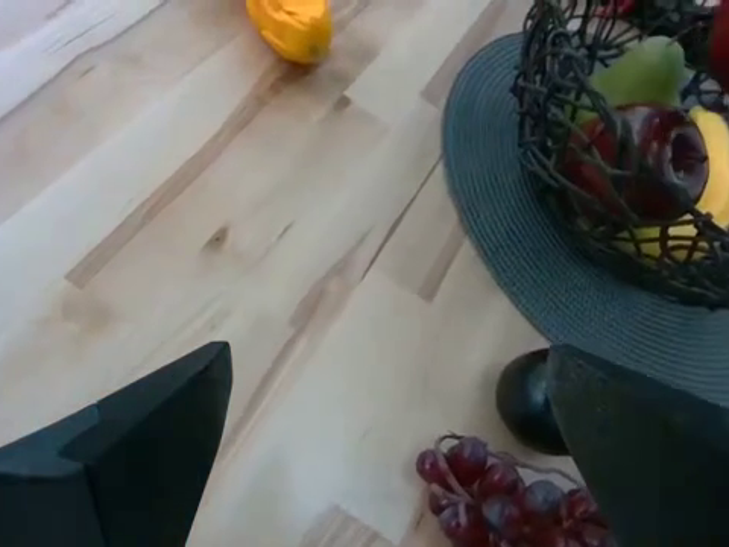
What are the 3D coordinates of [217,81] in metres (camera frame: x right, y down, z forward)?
(-0.111, -0.145, 0.368)

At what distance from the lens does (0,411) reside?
0.244 m

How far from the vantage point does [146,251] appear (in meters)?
0.300

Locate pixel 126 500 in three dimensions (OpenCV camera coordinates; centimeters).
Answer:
(-3.2, 3.0, 6.3)

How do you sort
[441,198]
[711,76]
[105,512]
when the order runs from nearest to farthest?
[105,512], [711,76], [441,198]

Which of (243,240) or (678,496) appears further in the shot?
(243,240)

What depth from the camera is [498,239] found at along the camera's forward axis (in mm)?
380

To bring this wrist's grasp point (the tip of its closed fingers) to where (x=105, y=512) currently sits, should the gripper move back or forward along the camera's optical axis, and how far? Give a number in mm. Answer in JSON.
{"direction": "back", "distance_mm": 51}

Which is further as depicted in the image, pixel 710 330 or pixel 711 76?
pixel 710 330

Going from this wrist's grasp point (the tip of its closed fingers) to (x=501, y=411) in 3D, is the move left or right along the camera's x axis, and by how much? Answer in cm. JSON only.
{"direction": "right", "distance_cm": 7.6}

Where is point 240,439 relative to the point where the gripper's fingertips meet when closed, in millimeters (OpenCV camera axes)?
(-76, 74, 165)

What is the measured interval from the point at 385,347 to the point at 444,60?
284mm

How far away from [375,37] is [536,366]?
1.038 feet

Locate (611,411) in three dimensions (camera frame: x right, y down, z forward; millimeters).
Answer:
(42, 24, 85)

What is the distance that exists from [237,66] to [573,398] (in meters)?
0.366

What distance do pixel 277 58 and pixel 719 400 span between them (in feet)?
1.416

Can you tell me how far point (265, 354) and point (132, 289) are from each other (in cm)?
8.8

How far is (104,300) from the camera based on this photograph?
28.1cm

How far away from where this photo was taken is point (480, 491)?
0.849 ft

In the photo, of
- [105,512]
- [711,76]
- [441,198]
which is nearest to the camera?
[105,512]

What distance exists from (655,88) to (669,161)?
68 mm

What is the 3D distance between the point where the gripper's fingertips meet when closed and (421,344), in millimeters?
226

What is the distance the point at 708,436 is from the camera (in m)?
0.067

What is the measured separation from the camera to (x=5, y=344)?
257 mm

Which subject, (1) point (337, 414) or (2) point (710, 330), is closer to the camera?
(1) point (337, 414)

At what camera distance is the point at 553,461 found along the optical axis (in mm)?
319

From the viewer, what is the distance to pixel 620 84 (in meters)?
0.333
